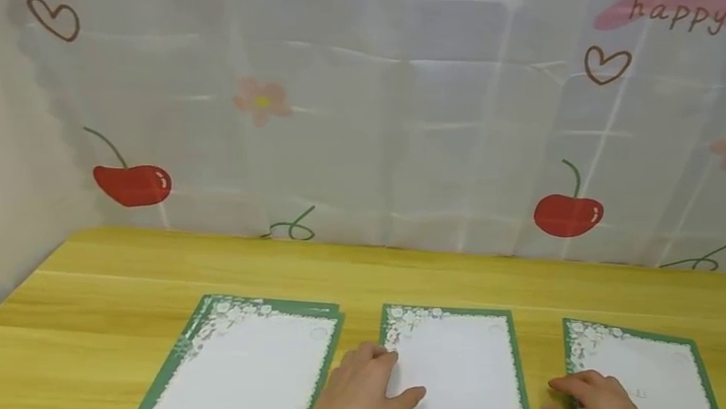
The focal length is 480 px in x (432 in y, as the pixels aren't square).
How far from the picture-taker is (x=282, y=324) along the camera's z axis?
62.1cm

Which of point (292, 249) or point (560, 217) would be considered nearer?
point (560, 217)

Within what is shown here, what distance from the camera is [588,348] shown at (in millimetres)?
576

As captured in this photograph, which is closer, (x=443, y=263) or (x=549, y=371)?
(x=549, y=371)

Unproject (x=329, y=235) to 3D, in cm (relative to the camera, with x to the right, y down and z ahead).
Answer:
(-4.5, 5.0, 73.1)

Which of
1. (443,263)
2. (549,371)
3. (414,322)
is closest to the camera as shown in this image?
(549,371)

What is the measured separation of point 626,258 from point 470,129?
0.343 m

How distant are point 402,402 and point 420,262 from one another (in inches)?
10.36

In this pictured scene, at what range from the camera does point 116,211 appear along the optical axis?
0.756 meters

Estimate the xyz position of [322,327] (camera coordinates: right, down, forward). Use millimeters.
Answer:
(-46, 165, 618)

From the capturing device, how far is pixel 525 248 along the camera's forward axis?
2.294ft

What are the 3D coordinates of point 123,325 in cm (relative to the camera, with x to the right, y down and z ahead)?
(-27.7, 15.6, 63.5)

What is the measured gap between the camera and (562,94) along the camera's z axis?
0.525 metres

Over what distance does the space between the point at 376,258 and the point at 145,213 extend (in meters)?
0.341

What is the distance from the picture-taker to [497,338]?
0.596 metres

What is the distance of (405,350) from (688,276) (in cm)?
44.2

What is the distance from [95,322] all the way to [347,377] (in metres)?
0.339

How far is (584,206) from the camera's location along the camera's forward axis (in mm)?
637

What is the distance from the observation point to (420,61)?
526 mm

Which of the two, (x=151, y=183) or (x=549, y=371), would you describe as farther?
(x=151, y=183)

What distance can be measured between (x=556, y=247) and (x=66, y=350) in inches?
24.69

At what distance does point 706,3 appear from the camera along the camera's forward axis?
434 mm

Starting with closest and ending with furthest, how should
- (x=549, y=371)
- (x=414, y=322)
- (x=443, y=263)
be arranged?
1. (x=549, y=371)
2. (x=414, y=322)
3. (x=443, y=263)
